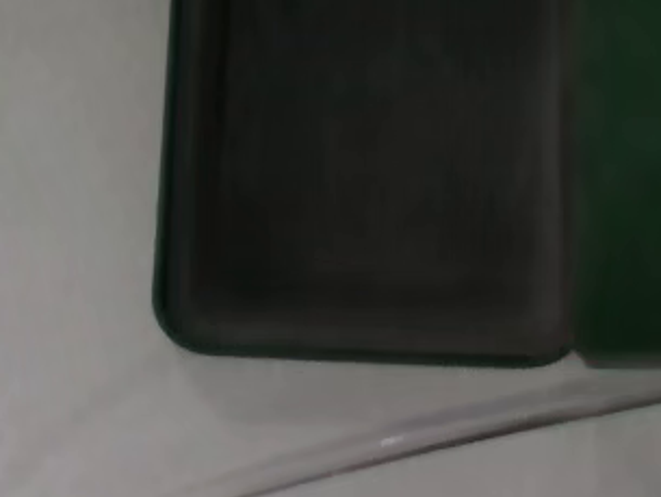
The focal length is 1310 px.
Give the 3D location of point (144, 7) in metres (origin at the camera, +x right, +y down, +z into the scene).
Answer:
(-0.030, -0.039, 0.215)

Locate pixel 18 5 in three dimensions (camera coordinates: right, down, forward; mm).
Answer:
(-49, -39, 214)

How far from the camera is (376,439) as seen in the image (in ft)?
0.68

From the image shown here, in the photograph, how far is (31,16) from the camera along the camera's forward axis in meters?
0.21

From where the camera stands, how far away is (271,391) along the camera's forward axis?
207 mm

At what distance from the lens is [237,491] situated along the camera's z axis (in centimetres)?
20.5

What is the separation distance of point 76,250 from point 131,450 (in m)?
0.03

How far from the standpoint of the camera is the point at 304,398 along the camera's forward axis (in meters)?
0.21

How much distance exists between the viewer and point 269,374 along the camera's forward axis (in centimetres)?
20.7

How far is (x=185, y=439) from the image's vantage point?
206mm

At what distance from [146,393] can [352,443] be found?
0.107 ft

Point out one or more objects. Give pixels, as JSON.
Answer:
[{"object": "case", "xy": [363, 27]}]

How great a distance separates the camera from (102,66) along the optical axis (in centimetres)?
21.4
